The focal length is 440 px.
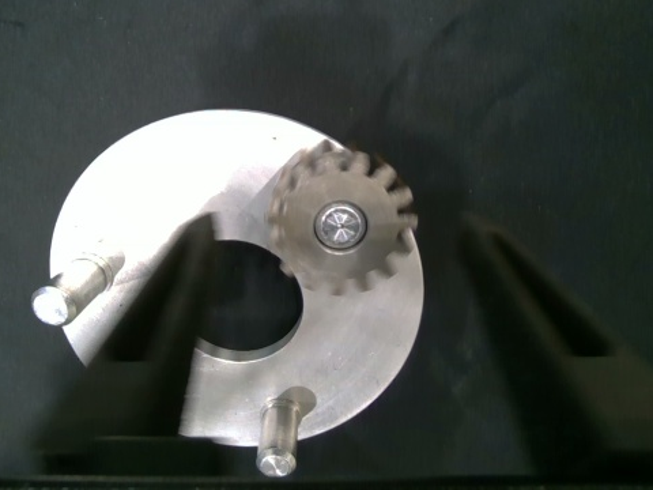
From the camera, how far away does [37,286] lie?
166 millimetres

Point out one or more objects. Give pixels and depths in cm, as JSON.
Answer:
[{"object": "white disc", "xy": [348, 358], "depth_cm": 17.3}]

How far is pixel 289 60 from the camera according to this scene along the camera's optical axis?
139 mm

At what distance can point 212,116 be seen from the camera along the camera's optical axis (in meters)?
0.136

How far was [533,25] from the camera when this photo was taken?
0.137m

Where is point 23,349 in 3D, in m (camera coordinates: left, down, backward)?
(0.127, 0.044, -0.176)

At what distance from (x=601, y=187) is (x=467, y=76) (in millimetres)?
60

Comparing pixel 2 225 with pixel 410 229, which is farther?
pixel 2 225

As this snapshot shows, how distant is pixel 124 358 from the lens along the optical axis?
0.264 feet

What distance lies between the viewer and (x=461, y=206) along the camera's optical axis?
0.157m

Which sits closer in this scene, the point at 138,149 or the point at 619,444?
the point at 619,444

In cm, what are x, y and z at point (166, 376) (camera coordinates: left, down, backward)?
(2.9, 2.4, -7.7)

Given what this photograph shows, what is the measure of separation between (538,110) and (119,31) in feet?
0.446

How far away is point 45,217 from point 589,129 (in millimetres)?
191

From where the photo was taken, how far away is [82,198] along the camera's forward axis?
0.145 metres

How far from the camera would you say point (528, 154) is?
151 millimetres

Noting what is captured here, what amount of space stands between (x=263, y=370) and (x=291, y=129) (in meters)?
0.094

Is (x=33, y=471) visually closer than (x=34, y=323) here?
No
